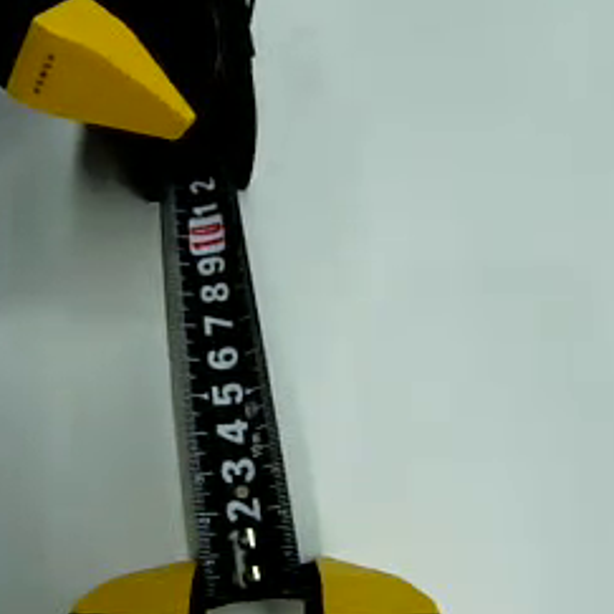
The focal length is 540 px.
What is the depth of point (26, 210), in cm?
17.7
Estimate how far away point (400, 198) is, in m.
0.167
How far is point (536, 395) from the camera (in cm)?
13.7
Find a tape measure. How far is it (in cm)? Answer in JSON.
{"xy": [236, 486], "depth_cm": 11.3}
